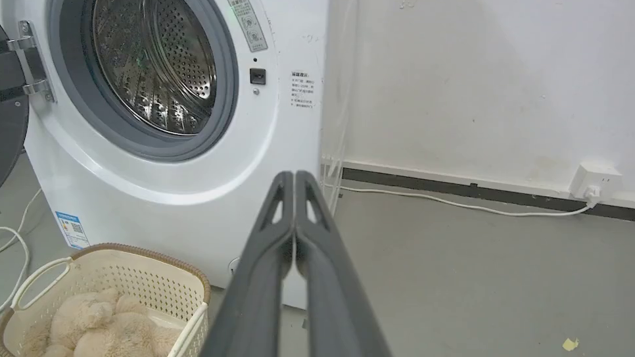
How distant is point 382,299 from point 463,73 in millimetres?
596

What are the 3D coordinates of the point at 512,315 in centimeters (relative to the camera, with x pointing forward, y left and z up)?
(69.7, -39.3, -27.8)

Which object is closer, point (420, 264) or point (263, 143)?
point (263, 143)

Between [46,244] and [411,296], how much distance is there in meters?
0.904

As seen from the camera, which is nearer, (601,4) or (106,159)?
(106,159)

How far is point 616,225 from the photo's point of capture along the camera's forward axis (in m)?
0.940

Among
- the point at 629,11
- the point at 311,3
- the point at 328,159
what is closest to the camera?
the point at 311,3

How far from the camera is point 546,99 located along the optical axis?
33.41 inches

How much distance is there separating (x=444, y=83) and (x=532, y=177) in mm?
378

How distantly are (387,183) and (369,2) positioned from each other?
528mm

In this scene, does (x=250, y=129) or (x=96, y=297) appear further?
(x=96, y=297)

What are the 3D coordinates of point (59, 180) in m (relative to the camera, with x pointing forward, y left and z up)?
(0.609, 0.528, -0.005)

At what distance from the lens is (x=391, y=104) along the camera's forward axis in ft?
3.056

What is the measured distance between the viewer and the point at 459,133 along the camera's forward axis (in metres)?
0.935

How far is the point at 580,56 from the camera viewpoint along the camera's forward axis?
0.785 m

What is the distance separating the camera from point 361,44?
86.4cm

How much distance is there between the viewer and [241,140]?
1.603 ft

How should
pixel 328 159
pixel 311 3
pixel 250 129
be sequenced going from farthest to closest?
pixel 328 159 → pixel 250 129 → pixel 311 3

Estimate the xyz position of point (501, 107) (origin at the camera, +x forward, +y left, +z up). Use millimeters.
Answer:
(880, -480, 188)

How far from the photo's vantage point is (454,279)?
768 millimetres

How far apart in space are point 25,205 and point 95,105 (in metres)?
0.640

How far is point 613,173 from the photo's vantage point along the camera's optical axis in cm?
87.8

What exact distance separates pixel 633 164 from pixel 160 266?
3.842 ft
